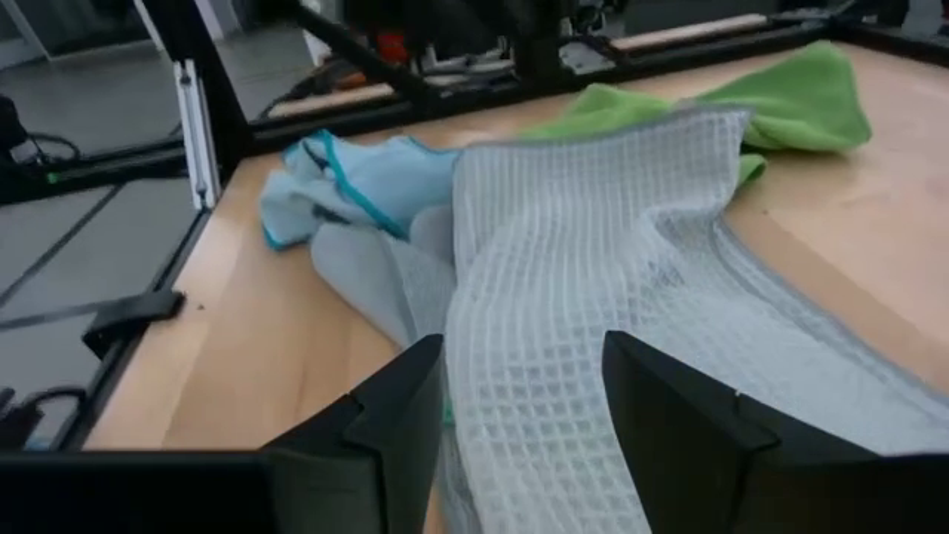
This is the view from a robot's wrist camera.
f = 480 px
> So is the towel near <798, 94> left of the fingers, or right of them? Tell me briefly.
Right, I think.
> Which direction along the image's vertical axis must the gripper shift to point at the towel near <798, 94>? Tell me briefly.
Go up to aim at the towel near <798, 94>.
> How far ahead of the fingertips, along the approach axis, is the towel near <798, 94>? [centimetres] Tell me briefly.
Around 29.5 centimetres to go.
